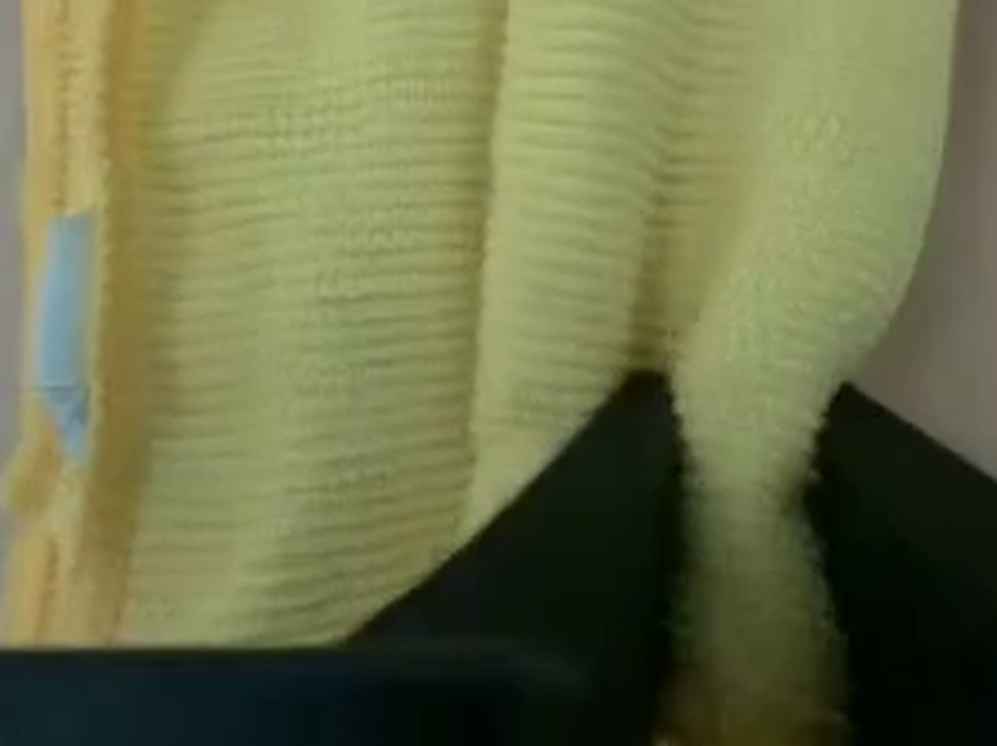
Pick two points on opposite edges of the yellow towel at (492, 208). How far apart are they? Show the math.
True span: about 9.9 cm
Edge pixels: (25, 208), (924, 208)
Span in the image = 924 - 25 = 899 px
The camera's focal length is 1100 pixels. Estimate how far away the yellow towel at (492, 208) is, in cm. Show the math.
Depth = focal length * true span / span in the image = 1100 * 9.9 / 899 = 12.1 cm
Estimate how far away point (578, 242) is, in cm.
10.6
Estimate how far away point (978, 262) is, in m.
0.11
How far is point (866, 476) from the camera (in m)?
0.08
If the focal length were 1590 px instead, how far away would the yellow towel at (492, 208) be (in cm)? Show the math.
Depth = focal length * true span / span in the image = 1590 * 9.9 / 899 = 17.5 cm
